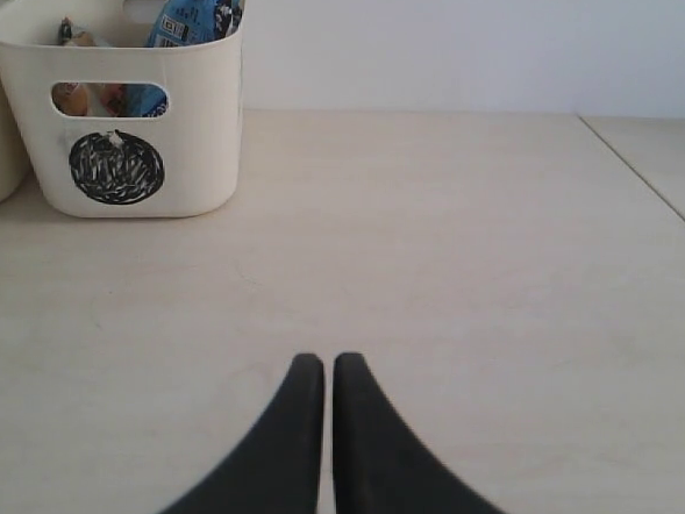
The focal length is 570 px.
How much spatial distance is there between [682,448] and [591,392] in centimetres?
5.3

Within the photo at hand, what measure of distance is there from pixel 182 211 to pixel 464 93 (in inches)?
14.53

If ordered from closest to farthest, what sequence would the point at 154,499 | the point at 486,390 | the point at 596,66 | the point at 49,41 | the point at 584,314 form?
the point at 154,499 → the point at 486,390 → the point at 584,314 → the point at 49,41 → the point at 596,66

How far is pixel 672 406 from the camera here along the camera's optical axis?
0.347 meters

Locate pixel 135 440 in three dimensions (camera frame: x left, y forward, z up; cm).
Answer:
(11.1, 31.1, -9.8)

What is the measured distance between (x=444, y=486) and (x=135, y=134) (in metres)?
0.395

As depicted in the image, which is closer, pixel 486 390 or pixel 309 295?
pixel 486 390

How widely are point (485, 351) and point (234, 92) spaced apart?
0.878 feet

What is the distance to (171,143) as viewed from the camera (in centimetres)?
42.3

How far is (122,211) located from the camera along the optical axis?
1.506ft

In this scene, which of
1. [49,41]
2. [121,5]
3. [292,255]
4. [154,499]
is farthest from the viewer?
[121,5]

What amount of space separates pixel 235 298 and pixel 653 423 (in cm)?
27.0

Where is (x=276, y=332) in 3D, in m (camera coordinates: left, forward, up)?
(0.044, 0.379, -0.049)

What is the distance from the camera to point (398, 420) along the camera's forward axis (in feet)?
0.299

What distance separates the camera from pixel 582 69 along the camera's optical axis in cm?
65.4

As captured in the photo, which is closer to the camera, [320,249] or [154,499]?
[154,499]

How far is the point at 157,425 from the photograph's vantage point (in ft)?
1.044

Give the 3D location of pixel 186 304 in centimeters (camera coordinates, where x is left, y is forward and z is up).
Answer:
(10.7, 39.5, -3.2)

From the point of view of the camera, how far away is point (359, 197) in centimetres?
51.9

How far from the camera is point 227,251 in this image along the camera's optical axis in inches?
17.47

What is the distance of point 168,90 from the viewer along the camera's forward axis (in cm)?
39.3

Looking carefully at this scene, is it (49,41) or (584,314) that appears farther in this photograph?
(49,41)

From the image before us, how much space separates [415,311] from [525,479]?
132 millimetres
